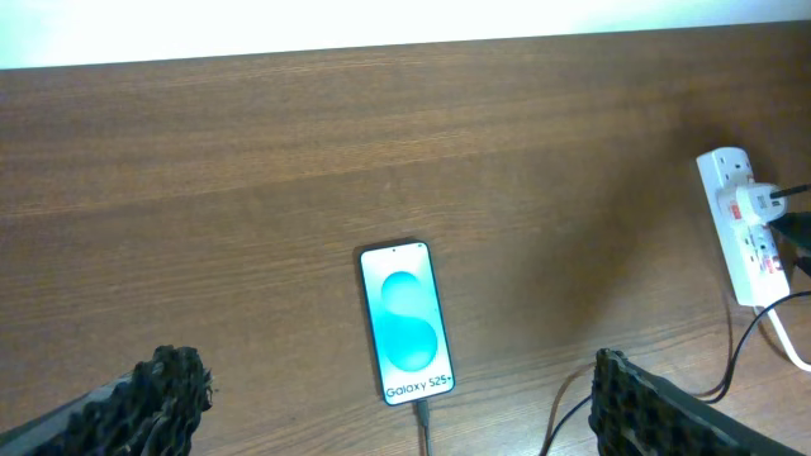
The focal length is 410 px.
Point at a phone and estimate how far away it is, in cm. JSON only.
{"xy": [407, 321], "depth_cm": 42.5}
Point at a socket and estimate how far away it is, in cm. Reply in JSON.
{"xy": [725, 169], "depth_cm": 53.5}
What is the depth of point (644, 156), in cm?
54.2
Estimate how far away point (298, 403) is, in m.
0.40
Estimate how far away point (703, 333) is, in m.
0.51
